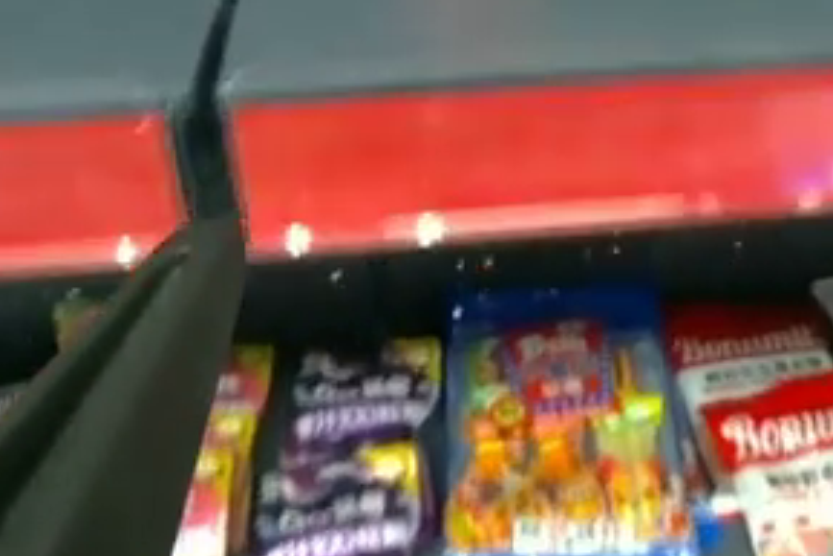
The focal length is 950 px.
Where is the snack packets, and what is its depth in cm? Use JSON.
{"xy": [546, 450], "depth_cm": 61.8}
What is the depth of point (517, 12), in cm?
28.1
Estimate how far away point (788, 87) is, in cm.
25.9
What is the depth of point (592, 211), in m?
0.264
